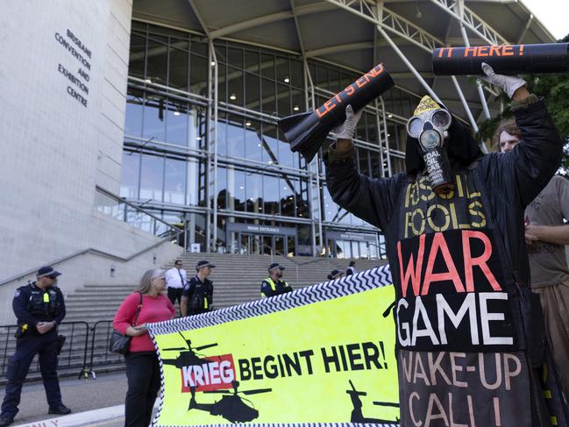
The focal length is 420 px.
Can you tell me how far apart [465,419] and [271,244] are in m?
27.4

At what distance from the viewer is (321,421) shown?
2916mm

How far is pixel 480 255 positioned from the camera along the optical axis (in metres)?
1.63

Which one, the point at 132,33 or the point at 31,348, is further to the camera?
the point at 132,33

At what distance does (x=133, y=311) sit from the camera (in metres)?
4.35

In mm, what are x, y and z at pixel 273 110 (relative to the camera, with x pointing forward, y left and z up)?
(31531, 796, 7764)

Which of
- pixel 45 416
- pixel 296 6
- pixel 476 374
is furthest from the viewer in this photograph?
pixel 296 6

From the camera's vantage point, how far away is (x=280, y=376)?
3.27m

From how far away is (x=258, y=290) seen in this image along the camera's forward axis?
16.4m

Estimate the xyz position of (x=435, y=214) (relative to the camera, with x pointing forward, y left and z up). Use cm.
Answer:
(176, -64, 0)

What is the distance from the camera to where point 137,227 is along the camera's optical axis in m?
17.1

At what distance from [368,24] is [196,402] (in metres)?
28.8

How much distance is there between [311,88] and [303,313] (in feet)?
102

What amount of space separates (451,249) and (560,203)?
1.08m

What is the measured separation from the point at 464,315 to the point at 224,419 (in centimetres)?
265

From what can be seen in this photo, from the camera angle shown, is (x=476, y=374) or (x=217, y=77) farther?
(x=217, y=77)

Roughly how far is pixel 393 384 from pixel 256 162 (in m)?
27.2

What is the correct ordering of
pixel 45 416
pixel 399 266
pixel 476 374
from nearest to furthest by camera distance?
pixel 476 374 < pixel 399 266 < pixel 45 416

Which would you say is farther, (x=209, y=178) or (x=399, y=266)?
(x=209, y=178)

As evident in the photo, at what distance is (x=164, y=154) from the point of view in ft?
85.4

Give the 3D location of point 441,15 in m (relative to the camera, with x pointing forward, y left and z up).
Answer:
(25.27, -9.52, 12.02)

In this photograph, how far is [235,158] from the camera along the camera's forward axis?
28.5m

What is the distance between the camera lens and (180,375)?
13.2 ft
